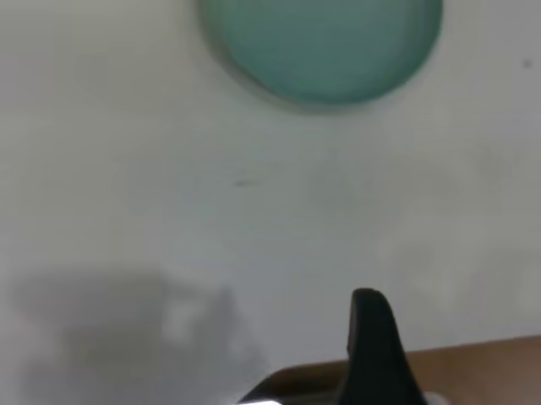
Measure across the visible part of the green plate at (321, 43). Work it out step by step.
Physical size ≈ 17.3 cm
Edges: (216, 55), (428, 55)
Size in the image = 428 − 216 = 212 px
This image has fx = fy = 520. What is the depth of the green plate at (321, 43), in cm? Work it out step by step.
Distance from the camera = focal length × physical size ÷ size in the image = 520 × 17.3 ÷ 212 = 42.4 cm
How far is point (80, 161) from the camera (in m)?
0.361
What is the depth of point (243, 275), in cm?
37.8
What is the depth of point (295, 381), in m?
0.378
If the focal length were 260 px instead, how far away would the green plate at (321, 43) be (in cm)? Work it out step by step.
Distance from the camera = focal length × physical size ÷ size in the image = 260 × 17.3 ÷ 212 = 21.2 cm
